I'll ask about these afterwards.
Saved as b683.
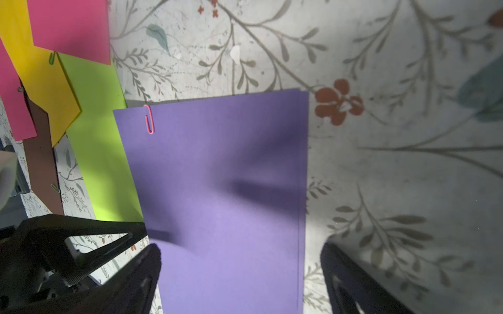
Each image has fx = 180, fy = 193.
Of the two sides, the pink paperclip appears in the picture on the left.
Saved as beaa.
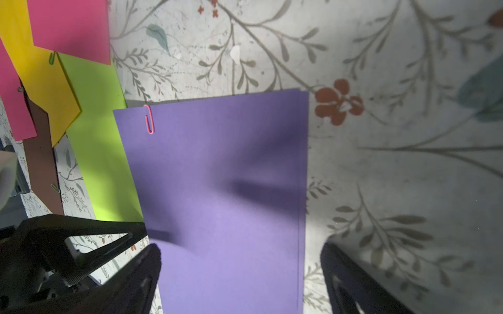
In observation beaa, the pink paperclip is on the left.
